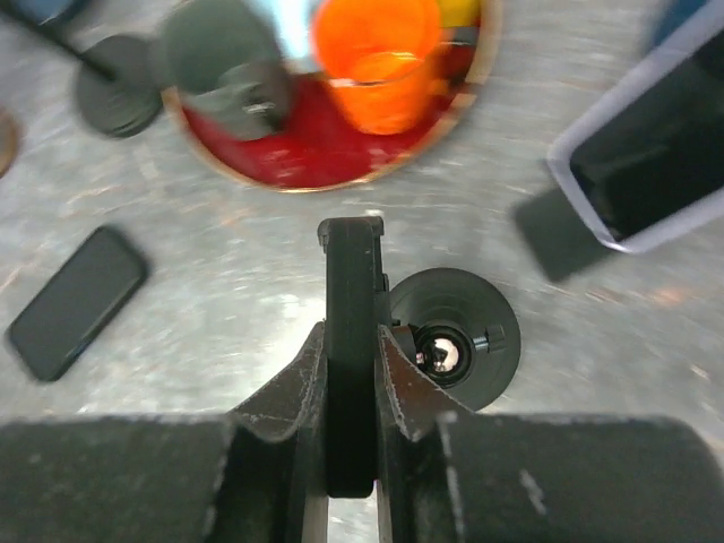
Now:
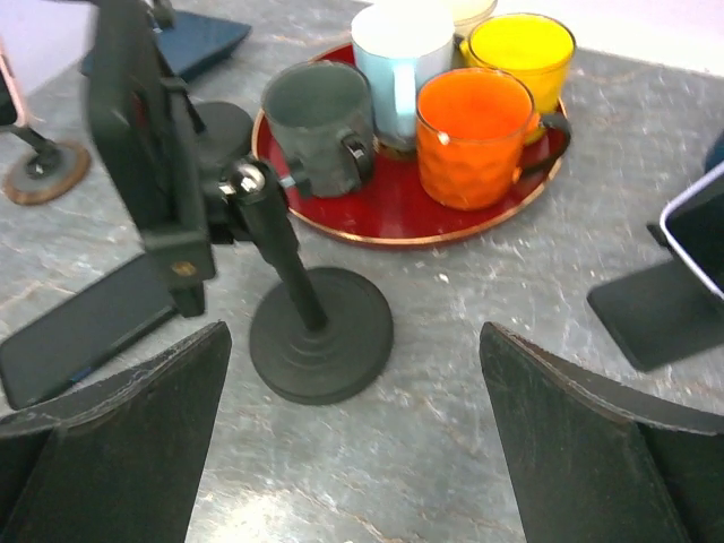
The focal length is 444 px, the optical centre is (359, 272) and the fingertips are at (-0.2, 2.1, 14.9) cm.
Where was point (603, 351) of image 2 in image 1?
[520, 269]
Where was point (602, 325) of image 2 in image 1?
[520, 244]
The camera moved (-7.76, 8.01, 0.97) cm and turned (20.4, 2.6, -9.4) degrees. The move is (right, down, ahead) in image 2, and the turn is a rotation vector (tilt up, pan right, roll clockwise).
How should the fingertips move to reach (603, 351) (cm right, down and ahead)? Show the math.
Same point in image 1: (520, 269)
Lens distortion: small
Without the rotation = (520, 269) rotated by (-20.4, -2.6, 9.4) degrees = (493, 459)
Shift in x = 493 - 603 = -110 px
Pixels from centre = 493 - 359 = 134 px
Depth = (focal length · move right - pixels from centre · move ahead) / shift = (444 · (-7.76) - 134 · 0.97) / (-110) = (-3445.44 - 129.98) / (-110) = -3575.42 / (-110) = 32.5 cm
Right of the camera ≈ 18.1 cm
Down from the camera ≈ 5.8 cm
From the fingertips = (right, down, depth) - fingertips = (18.1, 5.8, 32.5) - (-0.2, 2.1, 14.9) = (18.3, 3.7, 17.6) cm
Would the fingertips close on that exact spot? no
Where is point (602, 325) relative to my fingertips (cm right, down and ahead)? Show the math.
Same point in image 1: (520, 244)
Lens distortion: small
Without the rotation = (520, 244) rotated by (-20.4, -2.6, 9.4) degrees = (494, 431)
Shift in x = 494 - 602 = -108 px
Pixels from centre = 494 - 359 = 135 px
Depth = (focal length · move right - pixels from centre · move ahead) / shift = (444 · (-7.76) - 135 · 0.97) / (-108) = (-3445.44 - 130.95) / (-108) = -3576.39 / (-108) = 33.1 cm
Right of the camera ≈ 18.3 cm
Down from the camera ≈ 4.0 cm
From the fingertips = (right, down, depth) - fingertips = (18.3, 4.0, 33.1) - (-0.2, 2.1, 14.9) = (18.5, 1.9, 18.2) cm
Would the fingertips close on that exact spot? no
